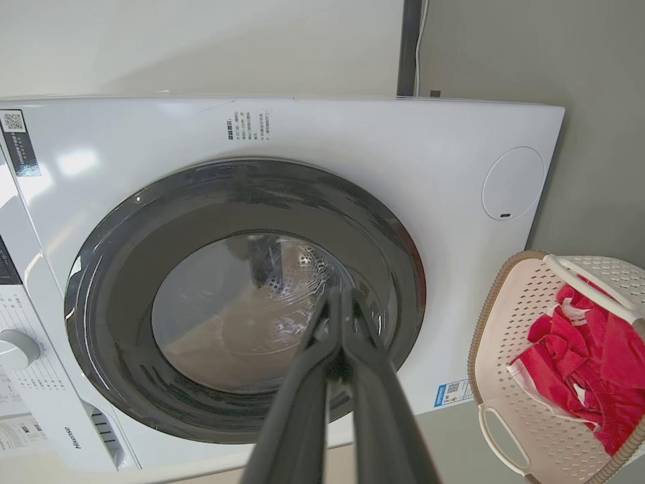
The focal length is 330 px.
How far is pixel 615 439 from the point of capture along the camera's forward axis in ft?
1.181

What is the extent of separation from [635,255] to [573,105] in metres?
0.207

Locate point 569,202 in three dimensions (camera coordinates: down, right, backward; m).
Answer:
(-0.055, 0.340, -0.450)

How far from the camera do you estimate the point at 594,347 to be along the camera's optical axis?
1.304 ft

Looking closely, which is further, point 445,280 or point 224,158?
point 445,280

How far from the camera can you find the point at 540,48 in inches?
18.78

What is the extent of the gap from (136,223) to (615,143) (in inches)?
21.28

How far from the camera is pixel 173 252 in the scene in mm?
377

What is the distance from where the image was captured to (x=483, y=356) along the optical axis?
49.7 centimetres

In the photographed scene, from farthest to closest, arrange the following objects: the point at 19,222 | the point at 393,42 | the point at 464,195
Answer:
the point at 393,42 > the point at 464,195 > the point at 19,222

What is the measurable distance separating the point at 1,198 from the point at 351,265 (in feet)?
1.243

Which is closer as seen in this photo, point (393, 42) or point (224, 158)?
point (224, 158)

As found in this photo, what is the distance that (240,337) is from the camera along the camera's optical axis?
0.505 meters

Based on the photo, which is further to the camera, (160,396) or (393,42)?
(393,42)

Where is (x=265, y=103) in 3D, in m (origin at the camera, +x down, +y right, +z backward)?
(-0.147, -0.062, -0.375)

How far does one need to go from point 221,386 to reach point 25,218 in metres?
0.338

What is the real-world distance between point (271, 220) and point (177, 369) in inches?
10.62

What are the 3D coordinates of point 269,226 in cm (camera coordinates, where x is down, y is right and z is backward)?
(-1.6, -6.1, -39.2)

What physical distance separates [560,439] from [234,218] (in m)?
0.521

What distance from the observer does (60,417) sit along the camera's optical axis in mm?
451

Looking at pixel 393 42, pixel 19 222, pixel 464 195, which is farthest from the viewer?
pixel 393 42

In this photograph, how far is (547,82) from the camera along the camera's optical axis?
1.542 feet

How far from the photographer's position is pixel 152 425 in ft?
1.530
